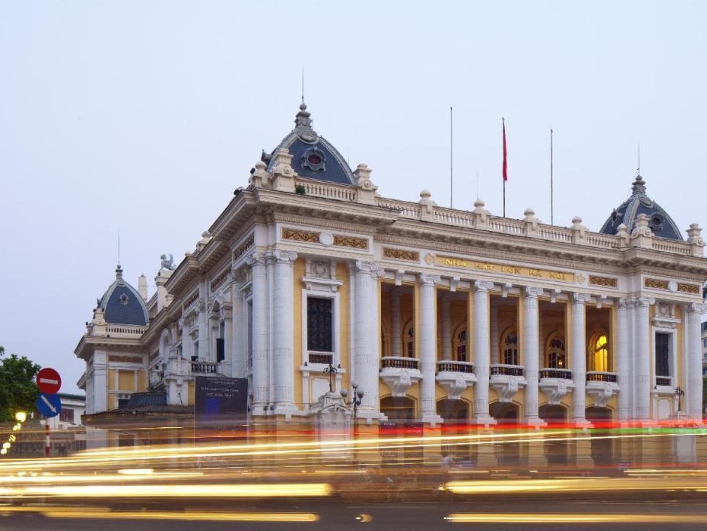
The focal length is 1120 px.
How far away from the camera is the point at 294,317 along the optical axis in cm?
4112

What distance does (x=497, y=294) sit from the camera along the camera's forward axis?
47.3m

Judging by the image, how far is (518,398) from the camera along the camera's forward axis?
47486 mm

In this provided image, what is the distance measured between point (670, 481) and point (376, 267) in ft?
53.9

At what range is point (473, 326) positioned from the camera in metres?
46.0

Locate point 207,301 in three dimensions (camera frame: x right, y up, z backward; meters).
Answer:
(-6.44, -1.62, -50.27)

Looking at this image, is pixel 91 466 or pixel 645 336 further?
pixel 645 336

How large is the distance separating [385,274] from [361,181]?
3.94 m

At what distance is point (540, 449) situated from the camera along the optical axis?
4620cm

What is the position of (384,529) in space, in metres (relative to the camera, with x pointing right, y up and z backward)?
(0.45, -3.89, -16.47)

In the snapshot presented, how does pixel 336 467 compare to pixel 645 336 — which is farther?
pixel 645 336

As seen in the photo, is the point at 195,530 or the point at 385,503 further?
the point at 385,503

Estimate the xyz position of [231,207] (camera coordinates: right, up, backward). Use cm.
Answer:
(-454, 214, -4248)

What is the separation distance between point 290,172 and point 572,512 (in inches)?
935

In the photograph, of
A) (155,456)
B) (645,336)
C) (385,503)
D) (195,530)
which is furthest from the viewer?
(645,336)

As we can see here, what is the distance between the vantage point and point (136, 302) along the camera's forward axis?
74.6 meters

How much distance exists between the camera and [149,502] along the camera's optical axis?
2548cm

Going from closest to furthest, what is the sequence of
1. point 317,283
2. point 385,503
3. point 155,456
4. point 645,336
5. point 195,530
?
point 195,530 → point 385,503 → point 155,456 → point 317,283 → point 645,336

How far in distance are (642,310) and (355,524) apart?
113 feet

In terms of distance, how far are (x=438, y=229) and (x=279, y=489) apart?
2083 cm

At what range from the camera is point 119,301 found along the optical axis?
73.9 m

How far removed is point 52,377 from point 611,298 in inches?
1222

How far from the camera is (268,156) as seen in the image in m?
46.4
